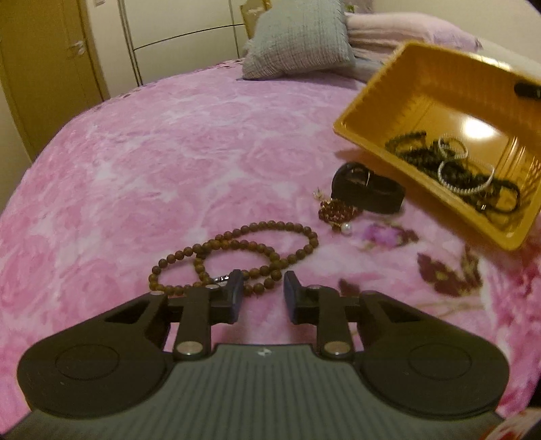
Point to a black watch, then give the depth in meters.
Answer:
[369,190], 0.202 meters

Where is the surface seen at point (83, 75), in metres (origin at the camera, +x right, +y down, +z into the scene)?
(-1.402, -1.077, 1.350)

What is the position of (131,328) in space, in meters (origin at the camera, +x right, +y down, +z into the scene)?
(-0.040, 0.035, 0.063)

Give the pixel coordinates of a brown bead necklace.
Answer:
(237, 257)

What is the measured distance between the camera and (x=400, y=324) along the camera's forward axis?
0.212ft

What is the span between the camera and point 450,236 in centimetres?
18.0

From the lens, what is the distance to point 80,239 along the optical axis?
230 mm

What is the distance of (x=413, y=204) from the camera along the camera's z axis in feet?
0.727

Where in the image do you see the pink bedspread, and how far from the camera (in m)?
(152, 152), 0.403 m

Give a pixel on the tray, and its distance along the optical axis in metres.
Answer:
[389, 102], 0.308 metres

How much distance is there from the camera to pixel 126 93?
0.971m

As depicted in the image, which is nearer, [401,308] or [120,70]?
[401,308]

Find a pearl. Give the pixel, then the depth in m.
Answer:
(336, 212), 0.220 m

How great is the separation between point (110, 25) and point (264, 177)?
2070 mm

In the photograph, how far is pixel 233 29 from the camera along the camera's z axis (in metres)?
1.758

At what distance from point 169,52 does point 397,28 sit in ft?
5.974

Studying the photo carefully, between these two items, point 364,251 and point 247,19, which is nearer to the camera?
point 364,251

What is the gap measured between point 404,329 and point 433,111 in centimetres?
35.0

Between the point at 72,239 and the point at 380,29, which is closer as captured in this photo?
the point at 72,239

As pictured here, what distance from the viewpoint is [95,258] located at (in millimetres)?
205

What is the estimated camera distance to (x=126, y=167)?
373 millimetres

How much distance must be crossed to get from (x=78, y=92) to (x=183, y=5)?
3.552ft
